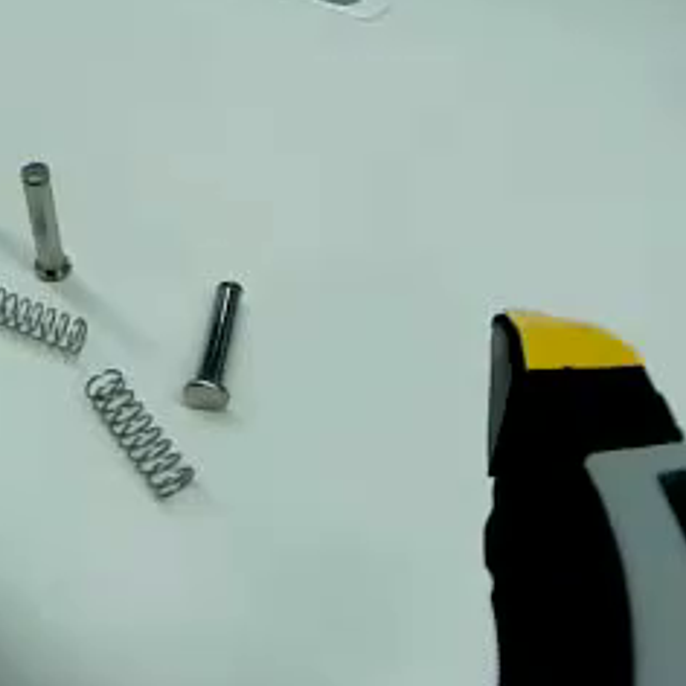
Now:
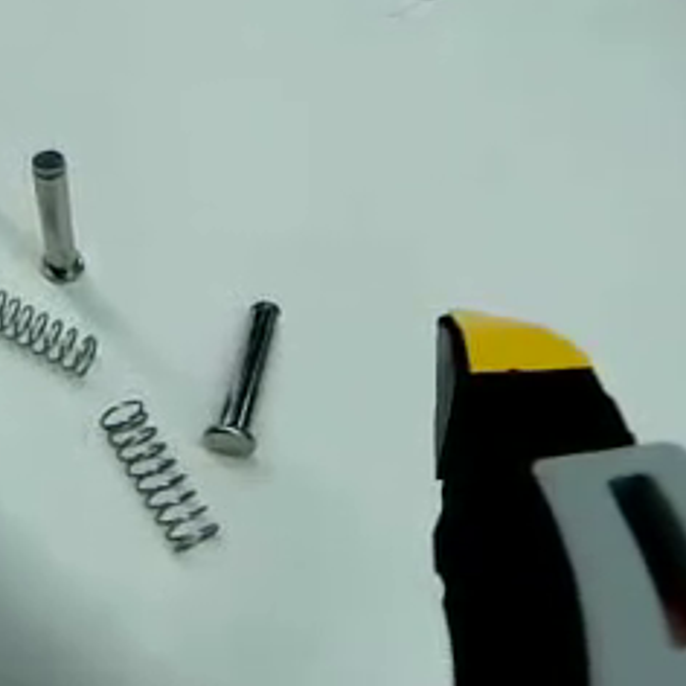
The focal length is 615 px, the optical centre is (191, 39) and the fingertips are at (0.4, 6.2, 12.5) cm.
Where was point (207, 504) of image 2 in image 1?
[182, 453]
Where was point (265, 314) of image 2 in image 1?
[229, 291]
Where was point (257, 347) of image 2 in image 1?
[224, 319]
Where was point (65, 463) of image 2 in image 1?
[58, 427]
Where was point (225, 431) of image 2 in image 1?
[202, 385]
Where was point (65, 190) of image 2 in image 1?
[50, 197]
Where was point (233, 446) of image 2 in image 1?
[209, 399]
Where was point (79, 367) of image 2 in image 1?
[73, 346]
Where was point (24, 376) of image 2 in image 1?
[22, 357]
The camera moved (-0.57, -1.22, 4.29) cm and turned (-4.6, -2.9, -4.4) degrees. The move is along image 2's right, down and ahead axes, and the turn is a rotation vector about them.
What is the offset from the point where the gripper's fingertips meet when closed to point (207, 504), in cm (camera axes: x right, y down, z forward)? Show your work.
Same point in image 1: (182, 453)
Lens distortion: too large to triangulate
Depth by eye ≈ 14.7 cm
Right of the camera ≈ 0.5 cm
Down from the camera ≈ 14.1 cm
Offset = (right, down, depth) − fingertips = (0.5, 14.1, 14.7) − (0.4, 6.2, 12.5) = (0.1, 7.9, 2.2) cm
Would the fingertips close on that exact spot? no
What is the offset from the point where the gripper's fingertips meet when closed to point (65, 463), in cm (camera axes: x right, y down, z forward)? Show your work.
Same point in image 1: (58, 427)
Lens distortion: too large to triangulate
Depth by eye ≈ 15.6 cm
Right of the camera ≈ -3.9 cm
Down from the camera ≈ 13.3 cm
Offset = (right, down, depth) − fingertips = (-3.9, 13.3, 15.6) − (0.4, 6.2, 12.5) = (-4.3, 7.1, 3.1) cm
Would the fingertips close on that exact spot? no
